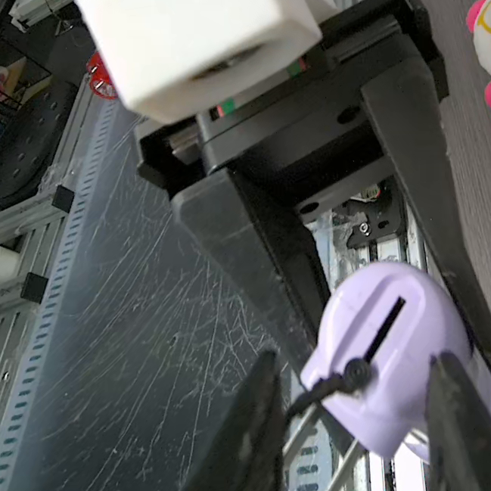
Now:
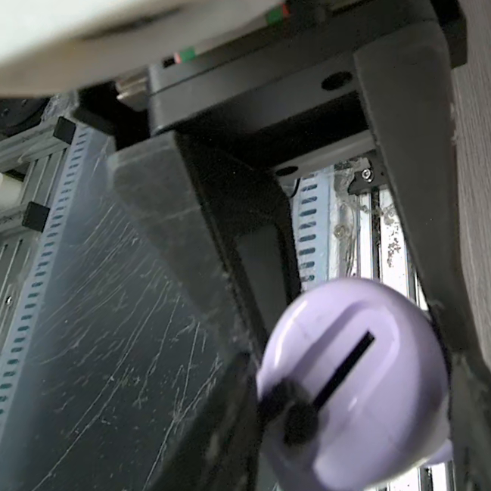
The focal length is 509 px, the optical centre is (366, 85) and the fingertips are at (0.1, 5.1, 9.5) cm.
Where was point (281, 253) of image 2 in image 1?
[315, 278]
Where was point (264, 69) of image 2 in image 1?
[290, 112]
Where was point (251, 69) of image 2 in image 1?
[280, 113]
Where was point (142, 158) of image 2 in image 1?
[203, 192]
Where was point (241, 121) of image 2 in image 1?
[274, 159]
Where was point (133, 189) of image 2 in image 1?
[197, 218]
